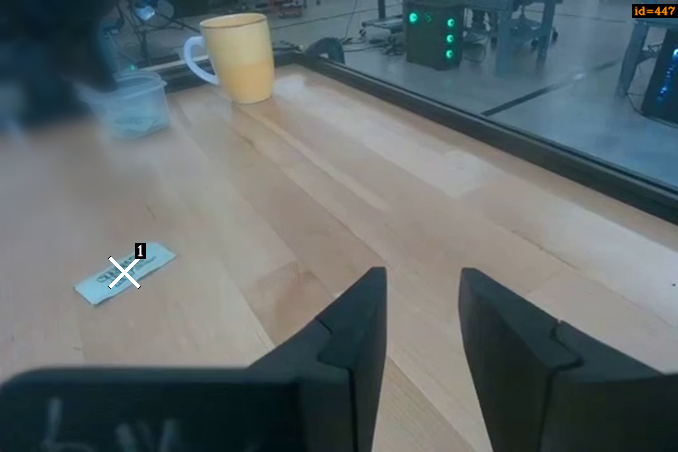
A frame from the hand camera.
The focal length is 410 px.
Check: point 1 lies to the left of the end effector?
yes
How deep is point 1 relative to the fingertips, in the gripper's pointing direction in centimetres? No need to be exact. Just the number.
17
